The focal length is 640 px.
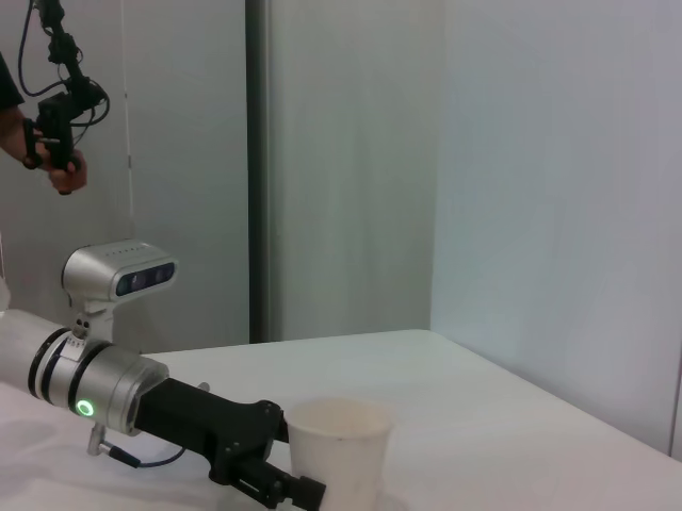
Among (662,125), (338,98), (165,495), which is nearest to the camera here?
(165,495)

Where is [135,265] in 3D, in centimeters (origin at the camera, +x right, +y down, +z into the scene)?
(-15.9, 0.6, 48.7)

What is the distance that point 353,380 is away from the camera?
0.75 metres

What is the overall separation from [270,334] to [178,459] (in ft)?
5.46

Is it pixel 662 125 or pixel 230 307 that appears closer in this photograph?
pixel 662 125

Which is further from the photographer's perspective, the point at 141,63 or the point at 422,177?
the point at 141,63

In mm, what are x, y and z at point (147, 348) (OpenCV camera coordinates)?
(-640, 292, 2070)

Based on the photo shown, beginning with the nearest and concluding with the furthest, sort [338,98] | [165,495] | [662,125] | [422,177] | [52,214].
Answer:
[165,495] → [662,125] → [422,177] → [338,98] → [52,214]

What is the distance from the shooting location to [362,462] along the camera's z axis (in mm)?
434

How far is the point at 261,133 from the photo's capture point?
214.1 centimetres

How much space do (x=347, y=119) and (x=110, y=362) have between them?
1.21 metres

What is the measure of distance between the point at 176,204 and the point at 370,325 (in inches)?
32.81

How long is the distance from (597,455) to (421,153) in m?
0.82

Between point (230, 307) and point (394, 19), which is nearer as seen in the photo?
point (394, 19)

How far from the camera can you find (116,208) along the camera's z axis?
196.7cm

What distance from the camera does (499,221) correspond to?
0.81m

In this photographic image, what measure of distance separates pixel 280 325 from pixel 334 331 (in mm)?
412

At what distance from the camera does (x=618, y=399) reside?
66.1cm

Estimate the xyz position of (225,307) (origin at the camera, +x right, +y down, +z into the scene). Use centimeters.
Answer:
(-41.0, 16.6, 215.3)

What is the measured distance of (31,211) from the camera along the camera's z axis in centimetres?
187.4

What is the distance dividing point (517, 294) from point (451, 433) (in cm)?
23.4

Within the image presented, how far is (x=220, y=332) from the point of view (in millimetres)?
2157

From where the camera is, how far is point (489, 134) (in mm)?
819
